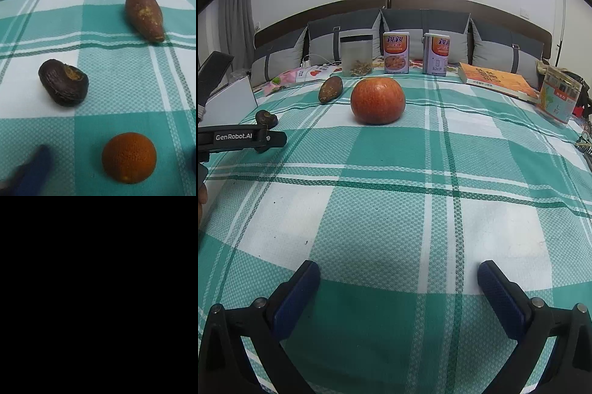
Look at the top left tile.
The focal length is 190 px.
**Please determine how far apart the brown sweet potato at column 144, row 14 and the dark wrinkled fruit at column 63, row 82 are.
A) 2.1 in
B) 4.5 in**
B)

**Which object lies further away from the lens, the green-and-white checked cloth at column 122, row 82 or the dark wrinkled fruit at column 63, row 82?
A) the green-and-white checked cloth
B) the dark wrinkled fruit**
A)

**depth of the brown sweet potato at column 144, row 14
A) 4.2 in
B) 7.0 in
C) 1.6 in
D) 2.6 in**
B)

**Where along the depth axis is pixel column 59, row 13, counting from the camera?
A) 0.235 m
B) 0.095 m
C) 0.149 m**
A)

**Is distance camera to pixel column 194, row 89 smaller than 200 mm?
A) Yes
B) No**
A)

